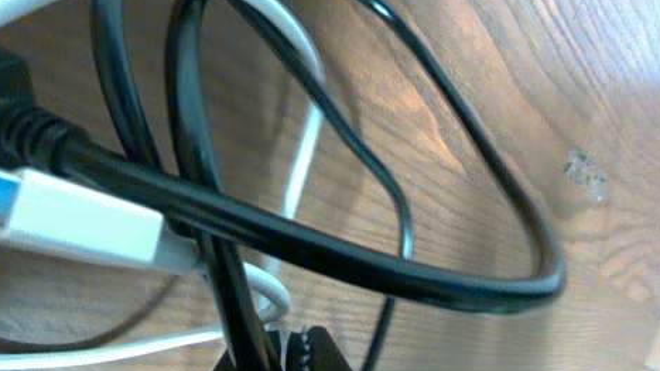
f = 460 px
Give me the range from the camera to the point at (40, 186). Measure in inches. 2.1
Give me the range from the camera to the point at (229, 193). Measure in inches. 4.7
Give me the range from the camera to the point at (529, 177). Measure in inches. 9.8
